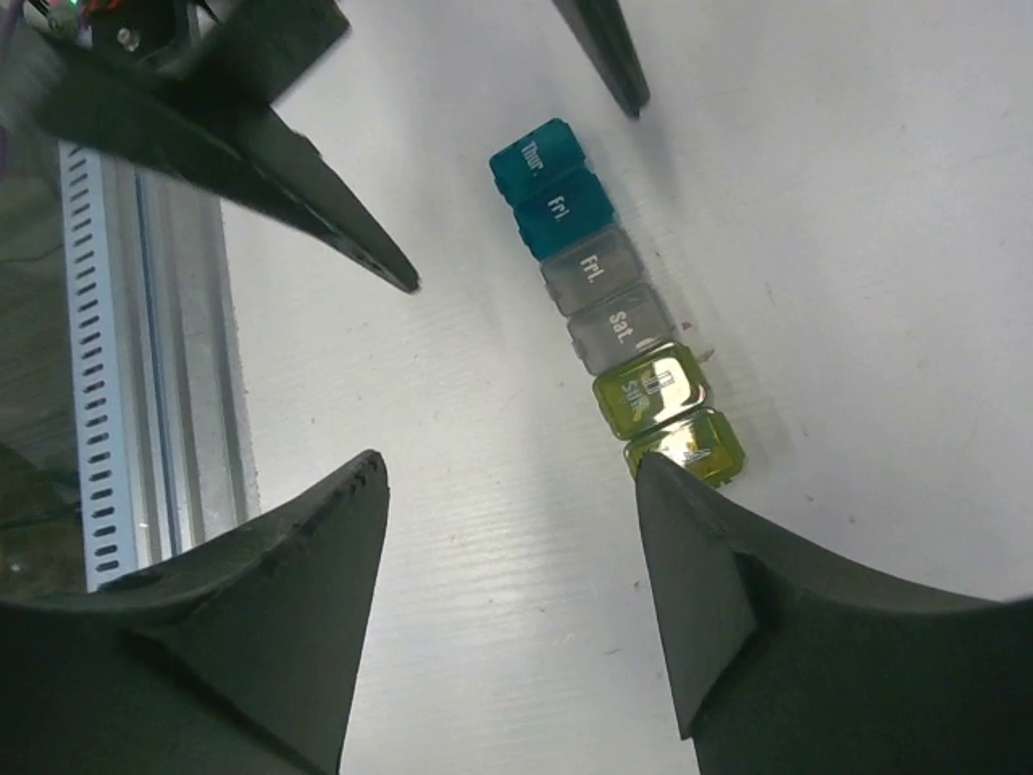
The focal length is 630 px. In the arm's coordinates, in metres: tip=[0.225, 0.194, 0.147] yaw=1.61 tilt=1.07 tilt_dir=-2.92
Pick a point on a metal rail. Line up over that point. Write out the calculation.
Metal rail: pixel (146, 323)
Going straight down, the gripper lands at: (608, 477)
Error right in the picture ≈ -0.274 m
Error up in the picture ≈ 0.092 m
Picture right, in the arm's axes = (cos(yaw), sin(yaw)) = (cos(1.61), sin(1.61)) = (-0.039, 0.999)
Picture up, in the arm's axes = (-sin(yaw), cos(yaw)) = (-0.999, -0.039)
Move = error right * picture right + error up * picture up = -0.274 * (-0.039, 0.999) + 0.092 * (-0.999, -0.039) = (-0.081, -0.277) m
New position = tip + move = (0.225, 0.194) + (-0.081, -0.277) = (0.144, -0.083) m
Length of the move = sqrt((-0.081)^2 + (-0.277)^2) = 0.289 m
Lined up before moving (within 0.02 m)? 0.289 >= 0.02, so no
